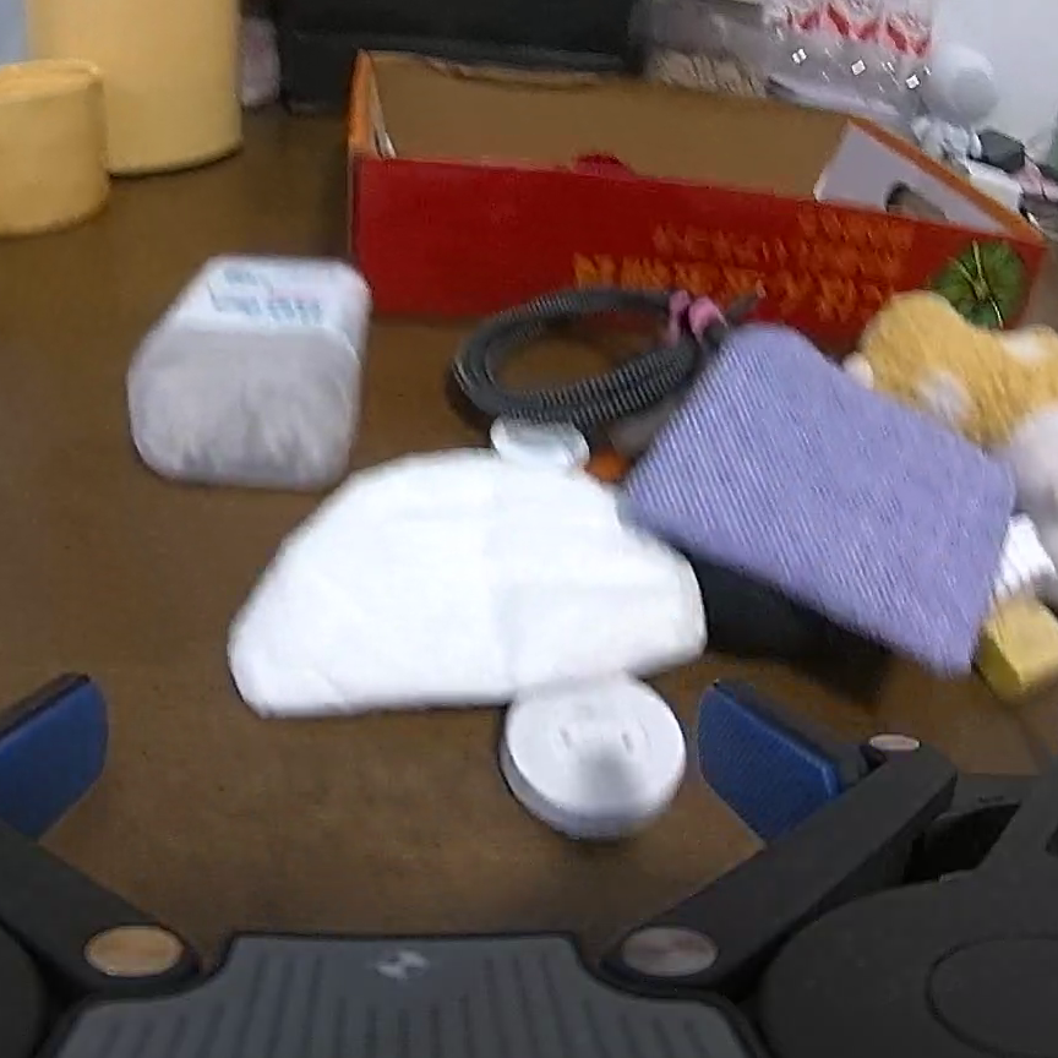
camera proximity the white cloth at [465, 579] vs the red cardboard box: The white cloth.
the purple cloth at [833, 500] depth estimate: 0.213 meters.
distance from camera to the yellow mug: 0.411 meters.
the wrapped tissue pack span across: 0.068 meters.
far object the wrapped tissue pack vs the round white lid: The wrapped tissue pack.
